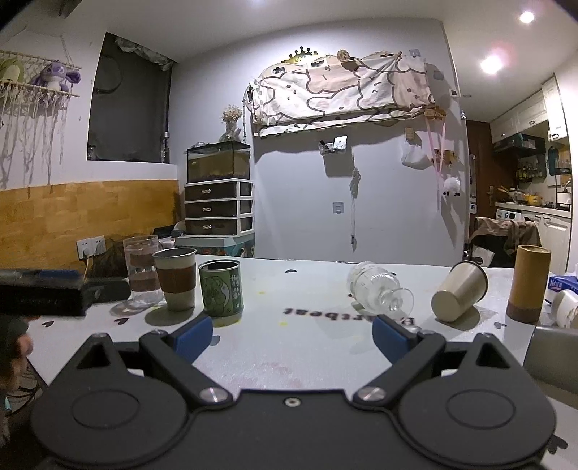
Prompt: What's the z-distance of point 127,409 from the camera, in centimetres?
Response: 4.4 cm

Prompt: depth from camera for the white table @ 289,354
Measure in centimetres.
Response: 32.0 cm

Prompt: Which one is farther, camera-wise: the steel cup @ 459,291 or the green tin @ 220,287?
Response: the green tin

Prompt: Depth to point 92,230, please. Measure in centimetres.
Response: 101.4 cm

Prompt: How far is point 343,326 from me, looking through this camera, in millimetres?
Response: 388 mm

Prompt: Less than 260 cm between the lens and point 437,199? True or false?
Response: true

